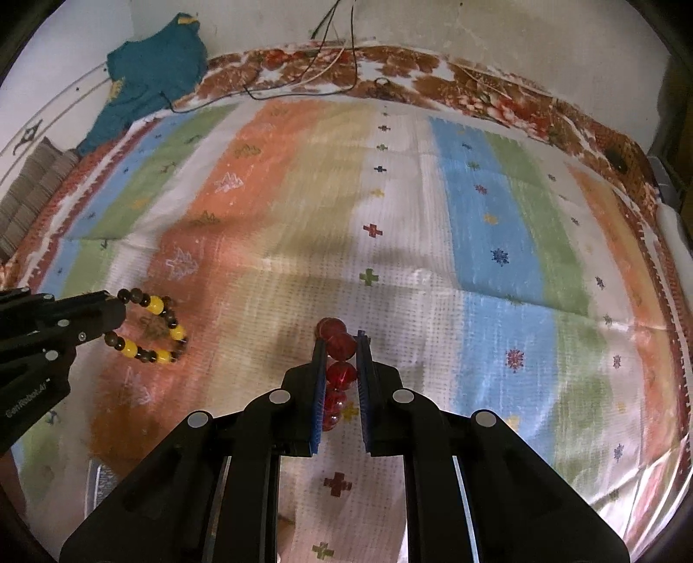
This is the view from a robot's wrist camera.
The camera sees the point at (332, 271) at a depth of 234 millimeters.
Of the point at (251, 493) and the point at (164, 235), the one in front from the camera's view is the point at (251, 493).
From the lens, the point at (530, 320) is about 211 millimeters away.
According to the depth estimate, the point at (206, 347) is 199 millimeters from the camera.
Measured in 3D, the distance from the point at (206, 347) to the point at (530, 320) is 296 millimeters.
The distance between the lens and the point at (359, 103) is 431 millimeters.
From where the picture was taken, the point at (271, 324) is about 212 millimeters away.
